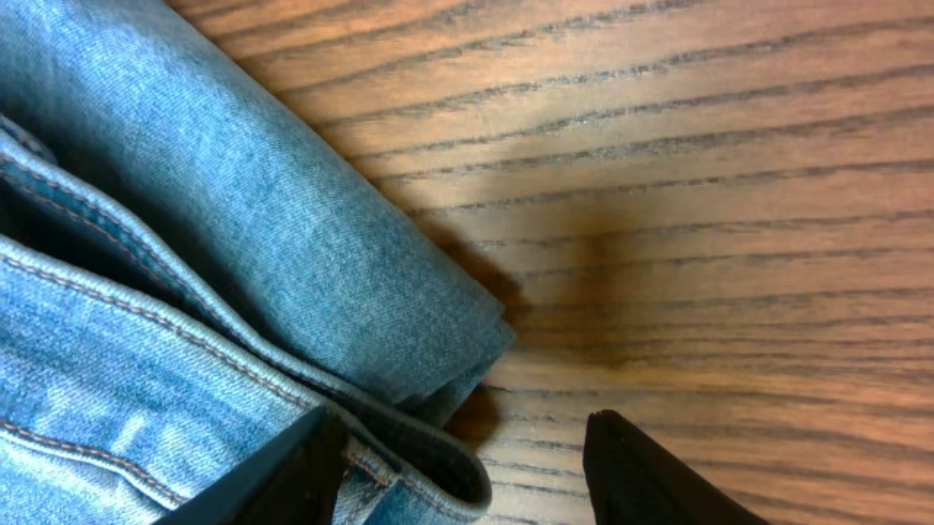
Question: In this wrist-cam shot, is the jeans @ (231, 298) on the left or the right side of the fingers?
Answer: Left.

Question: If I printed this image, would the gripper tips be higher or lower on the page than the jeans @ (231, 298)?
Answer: Lower.

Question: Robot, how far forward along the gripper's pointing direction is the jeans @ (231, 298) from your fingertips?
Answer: 3 centimetres.

